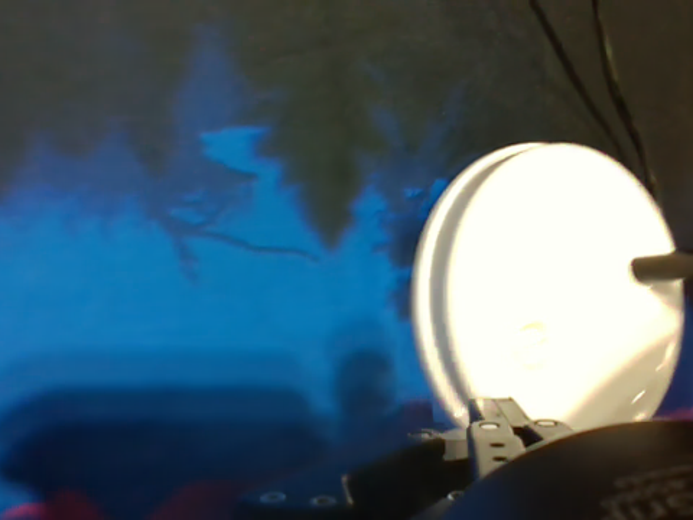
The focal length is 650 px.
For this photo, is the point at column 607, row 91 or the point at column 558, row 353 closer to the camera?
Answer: The point at column 558, row 353
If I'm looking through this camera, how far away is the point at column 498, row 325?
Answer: 252 mm
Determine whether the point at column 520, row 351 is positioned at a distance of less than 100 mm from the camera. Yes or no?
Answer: No
